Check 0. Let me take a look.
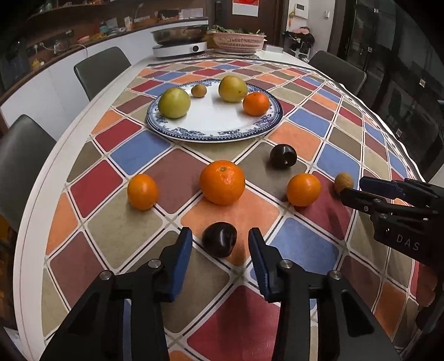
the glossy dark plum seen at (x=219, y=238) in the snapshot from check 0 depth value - 4.6 in
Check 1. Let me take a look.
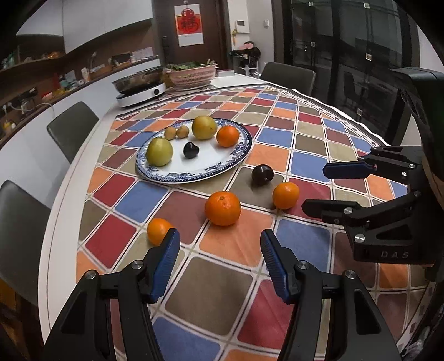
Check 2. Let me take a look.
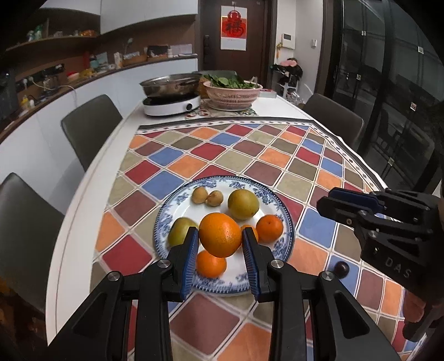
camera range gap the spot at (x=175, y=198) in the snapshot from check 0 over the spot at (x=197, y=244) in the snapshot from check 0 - 1.0 in
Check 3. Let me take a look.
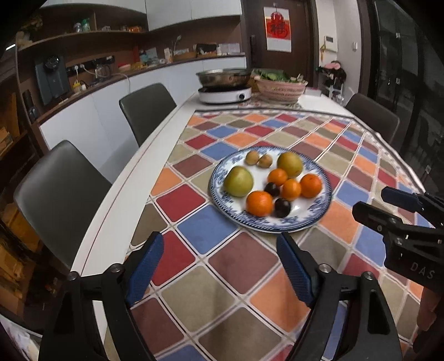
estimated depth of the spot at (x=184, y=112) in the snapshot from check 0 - 9.0 in
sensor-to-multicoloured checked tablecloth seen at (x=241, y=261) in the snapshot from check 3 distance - 8.0 in
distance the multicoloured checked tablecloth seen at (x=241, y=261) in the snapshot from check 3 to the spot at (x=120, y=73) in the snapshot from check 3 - 55.6 in
